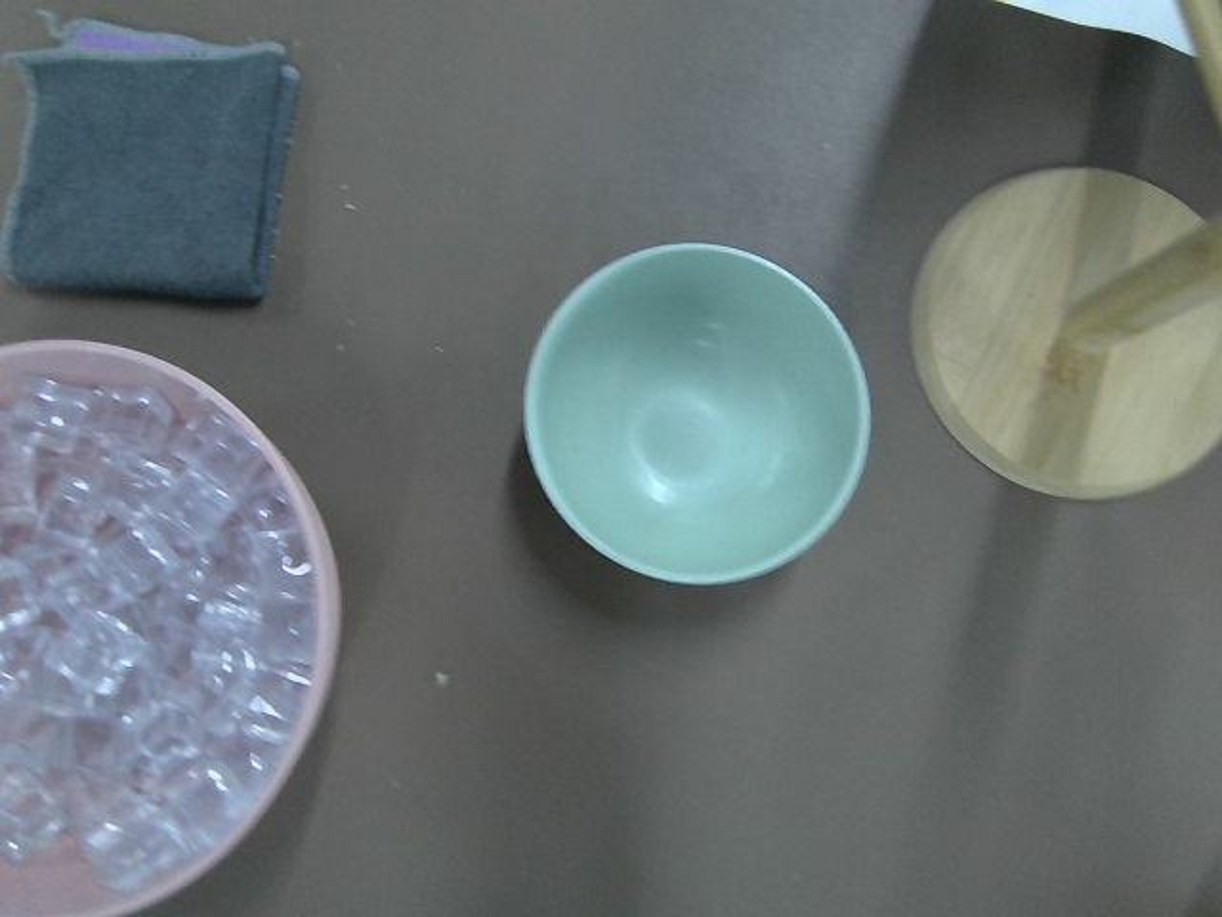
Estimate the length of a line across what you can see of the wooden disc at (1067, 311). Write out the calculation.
True size ≈ 14.9 cm
Endpoints: (1067, 169), (1067, 495)
Size in pixels = 495 − 169 = 326 px
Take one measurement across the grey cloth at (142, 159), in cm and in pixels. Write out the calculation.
True size ≈ 12.5 cm
Endpoints: (23, 152), (283, 168)
Size in pixels = √((283 − 23)² + (168 − 152)²) = 260 px
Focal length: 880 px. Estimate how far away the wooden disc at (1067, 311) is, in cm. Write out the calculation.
Distance from the camera = focal length × true size ÷ size in pixels = 880 × 14.9 ÷ 326 = 40.2 cm
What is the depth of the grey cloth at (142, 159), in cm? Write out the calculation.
Distance from the camera = focal length × true size ÷ size in pixels = 880 × 12.5 ÷ 260 = 42.3 cm
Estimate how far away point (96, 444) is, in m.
0.348
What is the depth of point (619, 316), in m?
0.370
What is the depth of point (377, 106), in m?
0.426
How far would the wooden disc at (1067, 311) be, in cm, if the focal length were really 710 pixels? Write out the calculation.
Distance from the camera = focal length × true size ÷ size in pixels = 710 × 14.9 ÷ 326 = 32.5 cm
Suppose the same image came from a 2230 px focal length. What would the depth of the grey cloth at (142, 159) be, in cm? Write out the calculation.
Distance from the camera = focal length × true size ÷ size in pixels = 2230 × 12.5 ÷ 260 = 107.2 cm
